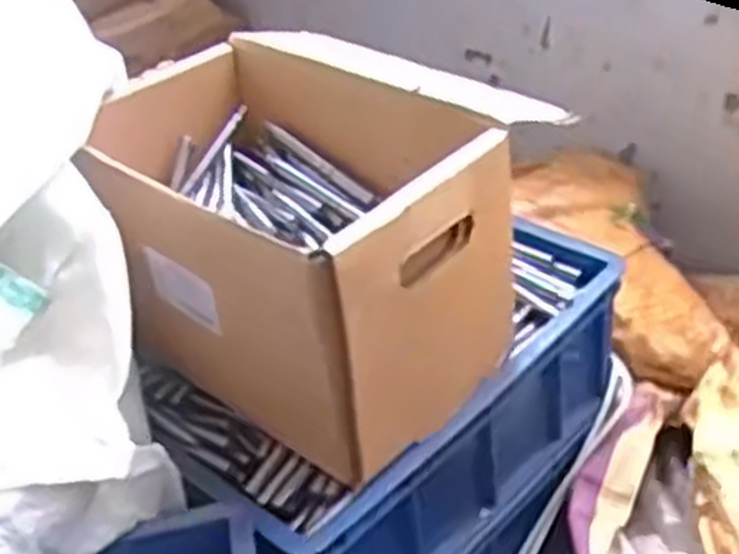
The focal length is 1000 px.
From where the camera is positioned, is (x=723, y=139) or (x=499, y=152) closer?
(x=499, y=152)

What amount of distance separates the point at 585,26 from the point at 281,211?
0.532m

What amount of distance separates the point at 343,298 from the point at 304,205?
0.210m

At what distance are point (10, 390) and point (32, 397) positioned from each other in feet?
0.044

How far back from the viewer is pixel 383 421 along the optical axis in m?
0.678

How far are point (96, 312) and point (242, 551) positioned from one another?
0.623ft

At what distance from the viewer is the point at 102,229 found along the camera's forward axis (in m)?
0.618

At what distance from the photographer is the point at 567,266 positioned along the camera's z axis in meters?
0.877

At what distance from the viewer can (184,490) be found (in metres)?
0.719

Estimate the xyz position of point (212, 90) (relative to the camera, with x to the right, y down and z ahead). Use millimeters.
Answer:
(-133, -158, 852)

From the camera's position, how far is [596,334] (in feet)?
2.838

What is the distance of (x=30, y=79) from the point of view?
689 mm

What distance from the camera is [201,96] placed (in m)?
0.845

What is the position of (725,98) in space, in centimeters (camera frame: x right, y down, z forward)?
(38.5, -19.4, 108.4)

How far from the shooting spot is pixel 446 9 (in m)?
1.270

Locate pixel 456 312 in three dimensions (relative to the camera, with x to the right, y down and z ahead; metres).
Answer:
(0.060, 0.025, 0.695)

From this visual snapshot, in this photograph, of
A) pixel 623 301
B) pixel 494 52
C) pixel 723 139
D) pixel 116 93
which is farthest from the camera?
pixel 494 52

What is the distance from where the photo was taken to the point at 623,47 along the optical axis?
113.9cm

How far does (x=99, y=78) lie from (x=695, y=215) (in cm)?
74.6

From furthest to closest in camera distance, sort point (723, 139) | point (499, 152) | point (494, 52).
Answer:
point (494, 52) → point (723, 139) → point (499, 152)

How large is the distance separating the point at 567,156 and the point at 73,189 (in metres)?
0.688

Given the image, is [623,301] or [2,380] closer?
[2,380]
